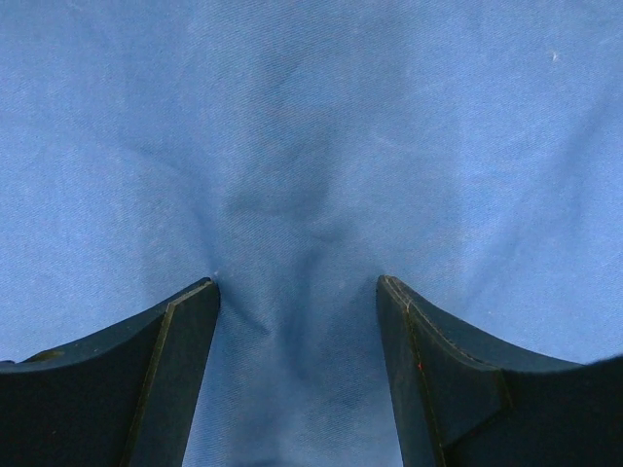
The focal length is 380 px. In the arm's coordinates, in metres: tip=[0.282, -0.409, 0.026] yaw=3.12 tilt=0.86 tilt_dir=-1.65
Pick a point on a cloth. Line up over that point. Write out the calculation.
Cloth: at (288, 151)
Where the gripper would land: (296, 286)
Error right in the picture ≈ -0.003 m
Error up in the picture ≈ 0.051 m
Picture right, in the arm's axes = (cos(yaw), sin(yaw)) = (cos(3.12), sin(3.12)) = (-1.000, 0.022)
Picture up, in the arm's axes = (-sin(yaw), cos(yaw)) = (-0.022, -1.000)
Move = error right * picture right + error up * picture up = -0.003 * (-1.000, 0.022) + 0.051 * (-0.022, -1.000) = (0.002, -0.051) m
Target = tip + move = (0.282, -0.409) + (0.002, -0.051) = (0.284, -0.460) m
Distance to move = sqrt(0.002^2 + (-0.051)^2) = 0.051 m
Lined up before moving (within 0.02 m)? 0.051 >= 0.02, so no
